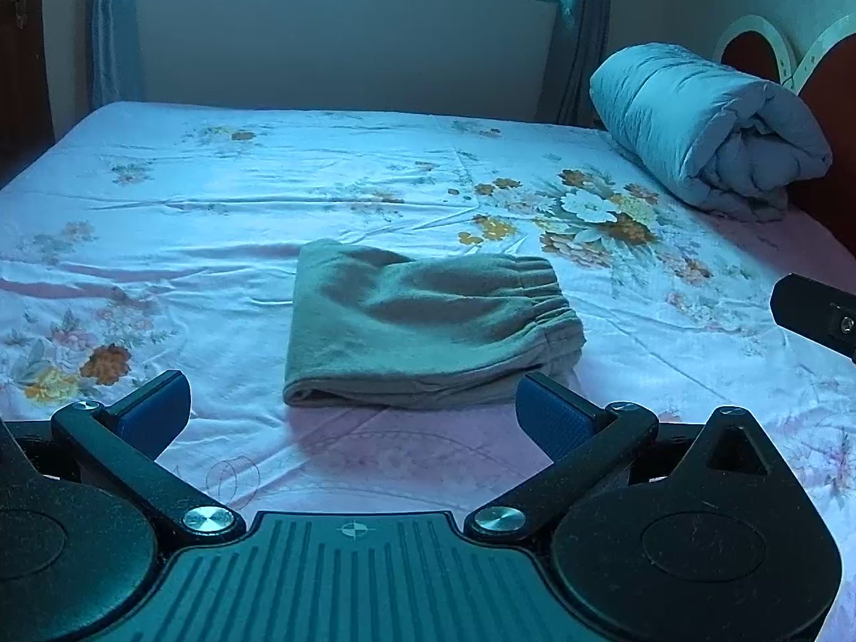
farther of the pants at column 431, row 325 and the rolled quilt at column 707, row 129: the rolled quilt
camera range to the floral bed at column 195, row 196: 0.85 metres
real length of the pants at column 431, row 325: 0.31 metres
